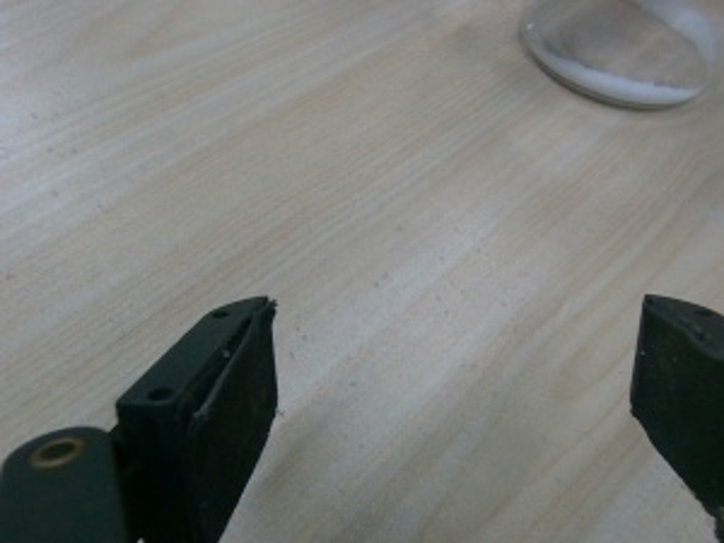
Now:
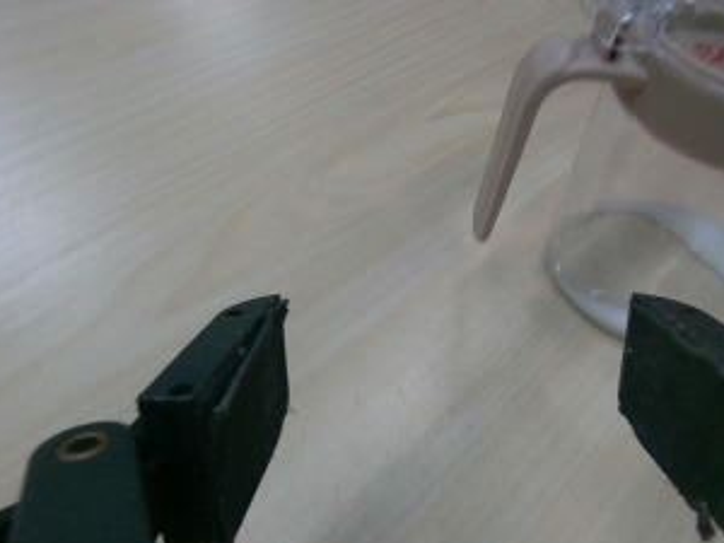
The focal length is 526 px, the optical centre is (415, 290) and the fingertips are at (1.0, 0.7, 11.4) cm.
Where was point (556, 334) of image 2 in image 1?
[523, 91]
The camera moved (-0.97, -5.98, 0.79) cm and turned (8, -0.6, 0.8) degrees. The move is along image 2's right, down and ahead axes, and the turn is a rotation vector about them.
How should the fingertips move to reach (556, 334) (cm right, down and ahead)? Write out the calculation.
In image 1: (523, 91)
Lens distortion: small
Corrected for the turn = (523, 91) rotated by (-8, 0.6, -0.8) degrees = (522, 169)
Parallax in y = 169 - 334 = -165 px
Pixels from centre = 169 - 290 = -121 px
Depth = (focal length · move down - pixels from centre · move ahead) / parallax = (526 · (-5.98) - (-121) · 0.79) / (-165) = (-3145.48 - (-95.59)) / (-165) = -3049.89 / (-165) = 18.5 cm
Right of the camera = (x - centre x) · depth / focal length = (556 - 415) · 18.5 / 526 = 5.0 cm
Down from the camera = (y - centre y) · depth / focal length = (334 - 290) · 18.5 / 526 = 1.5 cm
Offset = (right, down, depth) - fingertips = (5.0, 1.5, 18.5) - (1.0, 0.7, 11.4) = (4.0, 0.8, 7.1) cm
Between the fingers? no
